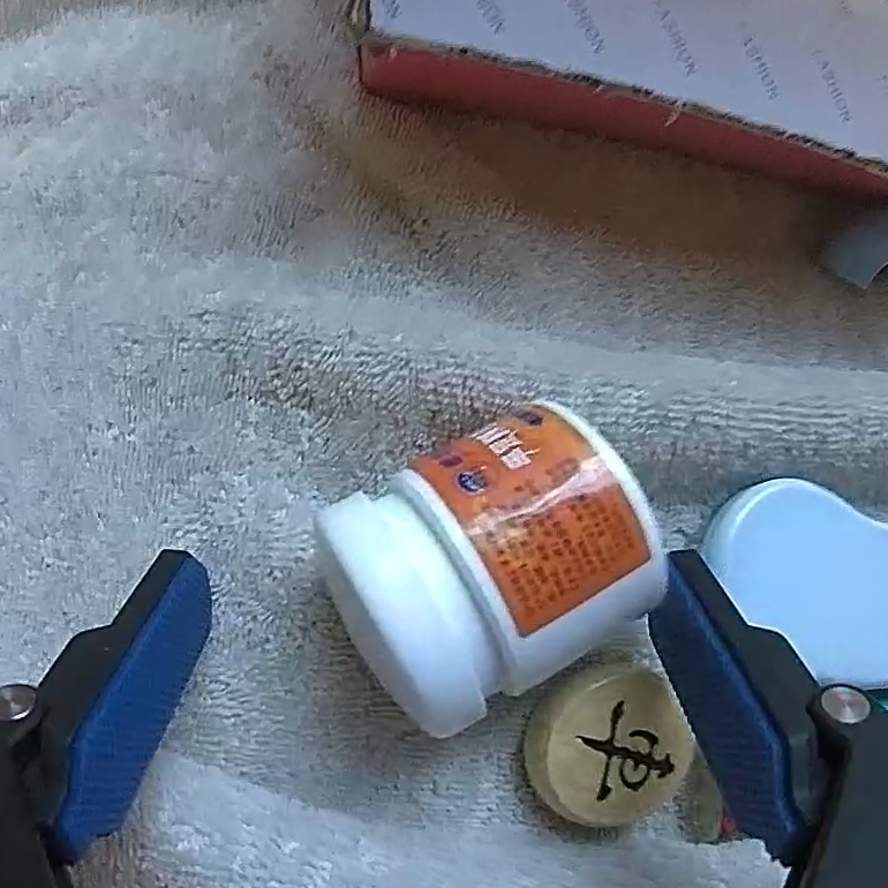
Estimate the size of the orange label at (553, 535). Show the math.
True size ~ 3.0 cm
Edges: (484, 427), (593, 596)
Size in the image = sqrt((593 - 484)**2 + (596 - 427)**2) = 201 px
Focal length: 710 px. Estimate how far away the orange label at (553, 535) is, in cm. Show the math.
Depth = focal length * true size / size in the image = 710 * 3.0 / 201 = 10.6 cm
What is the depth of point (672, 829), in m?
0.112
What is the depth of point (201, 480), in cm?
12.7
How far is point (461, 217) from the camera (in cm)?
15.2
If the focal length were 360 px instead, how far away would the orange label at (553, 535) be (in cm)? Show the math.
Depth = focal length * true size / size in the image = 360 * 3.0 / 201 = 5.4 cm
